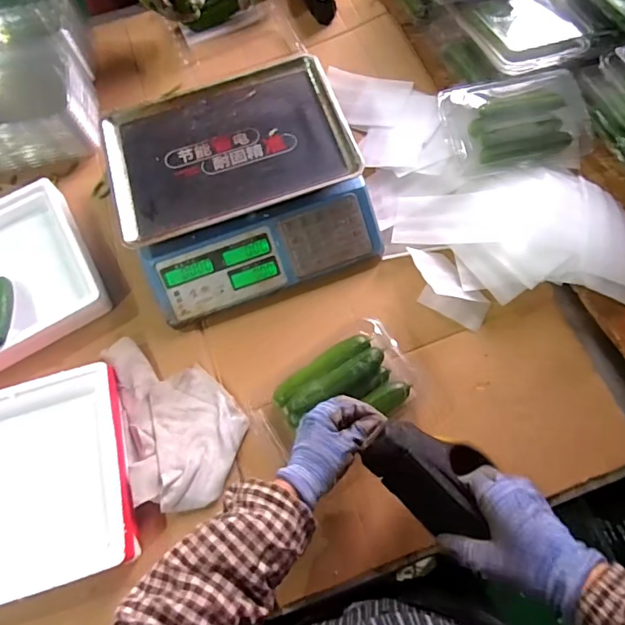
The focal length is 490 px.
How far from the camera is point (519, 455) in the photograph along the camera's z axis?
0.604 metres

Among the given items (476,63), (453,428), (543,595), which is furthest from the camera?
(476,63)

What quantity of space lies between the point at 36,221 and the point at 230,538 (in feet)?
1.990

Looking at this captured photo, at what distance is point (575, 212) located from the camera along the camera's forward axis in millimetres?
632

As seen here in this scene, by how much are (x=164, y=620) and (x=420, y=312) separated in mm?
455

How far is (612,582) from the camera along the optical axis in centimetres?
39.7

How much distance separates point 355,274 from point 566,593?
0.447m

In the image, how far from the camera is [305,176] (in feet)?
2.231

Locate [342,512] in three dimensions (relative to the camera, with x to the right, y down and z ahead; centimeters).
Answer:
(3.8, 24.2, 61.0)

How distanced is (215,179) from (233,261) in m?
0.118

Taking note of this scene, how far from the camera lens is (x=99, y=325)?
0.734 m

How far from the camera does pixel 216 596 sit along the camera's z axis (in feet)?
1.379

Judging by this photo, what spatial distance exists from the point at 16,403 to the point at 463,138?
0.719 m

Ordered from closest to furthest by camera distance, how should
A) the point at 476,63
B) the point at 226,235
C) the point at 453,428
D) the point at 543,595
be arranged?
the point at 543,595 → the point at 453,428 → the point at 226,235 → the point at 476,63

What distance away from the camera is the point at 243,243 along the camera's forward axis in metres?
0.683

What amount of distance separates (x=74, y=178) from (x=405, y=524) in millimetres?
757

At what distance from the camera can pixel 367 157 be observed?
0.761 m

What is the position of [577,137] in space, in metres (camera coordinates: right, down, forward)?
(0.401, -0.265, 0.714)

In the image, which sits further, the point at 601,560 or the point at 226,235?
the point at 226,235

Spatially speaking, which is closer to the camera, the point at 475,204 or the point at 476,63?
the point at 475,204

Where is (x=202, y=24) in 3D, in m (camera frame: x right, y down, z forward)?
(-0.209, -0.550, 0.925)

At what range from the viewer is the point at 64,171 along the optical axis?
0.849m

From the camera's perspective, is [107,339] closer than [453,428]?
No
